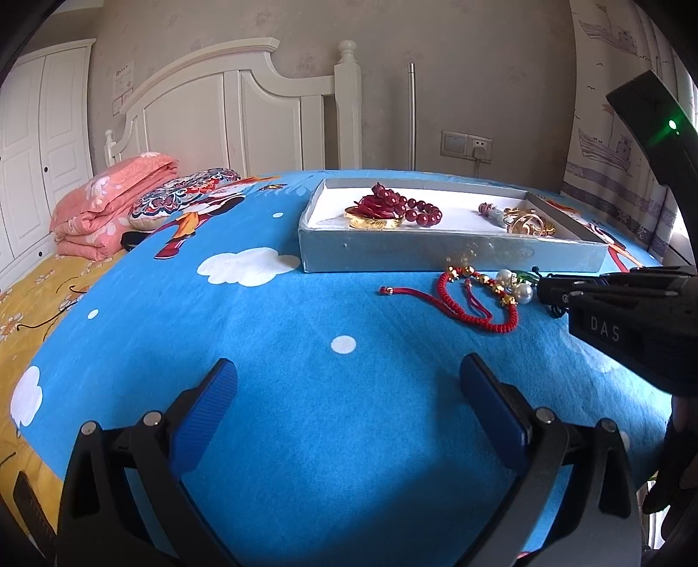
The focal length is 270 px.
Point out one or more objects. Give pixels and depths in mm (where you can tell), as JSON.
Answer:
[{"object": "patterned pillow", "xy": [183, 196], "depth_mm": 562}, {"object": "curtain", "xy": [619, 153]}, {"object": "white headboard", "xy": [244, 109], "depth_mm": 773}, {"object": "folded pink blanket", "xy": [109, 205]}]

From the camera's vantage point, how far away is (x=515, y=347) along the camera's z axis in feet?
0.406

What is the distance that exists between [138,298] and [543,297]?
303 mm

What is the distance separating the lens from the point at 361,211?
0.824ft

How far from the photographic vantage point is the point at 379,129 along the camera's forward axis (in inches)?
30.30

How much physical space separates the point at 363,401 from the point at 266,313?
0.262 feet

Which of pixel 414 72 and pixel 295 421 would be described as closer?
pixel 295 421

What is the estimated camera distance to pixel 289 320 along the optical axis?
0.488 feet

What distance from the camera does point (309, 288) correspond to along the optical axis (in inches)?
6.90

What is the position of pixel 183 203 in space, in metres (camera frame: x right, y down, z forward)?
(-0.413, -0.210, 0.561)

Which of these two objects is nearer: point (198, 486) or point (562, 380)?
point (198, 486)

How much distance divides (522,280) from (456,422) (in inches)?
4.62

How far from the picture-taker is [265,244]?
233 mm

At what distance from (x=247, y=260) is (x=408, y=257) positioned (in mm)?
127

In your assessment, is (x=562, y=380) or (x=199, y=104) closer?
(x=562, y=380)

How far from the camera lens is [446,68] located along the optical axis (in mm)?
597

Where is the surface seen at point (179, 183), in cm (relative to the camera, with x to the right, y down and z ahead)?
(-54.2, -33.1, 69.3)

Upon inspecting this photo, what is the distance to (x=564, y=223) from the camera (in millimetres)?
236
